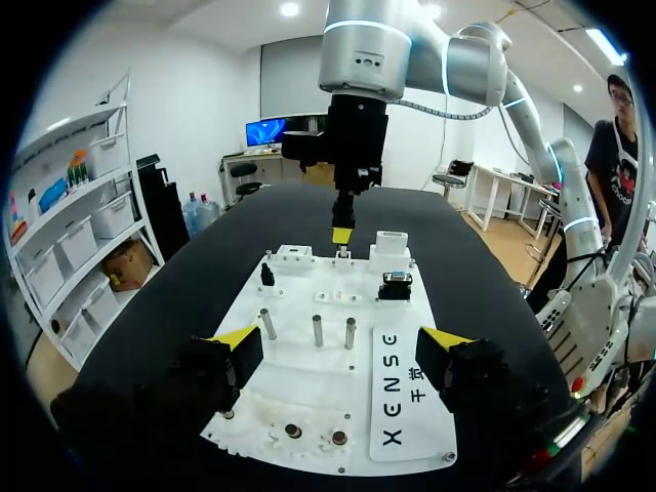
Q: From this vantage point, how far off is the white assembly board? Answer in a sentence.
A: The white assembly board has a depth from the camera of 6.5 in.
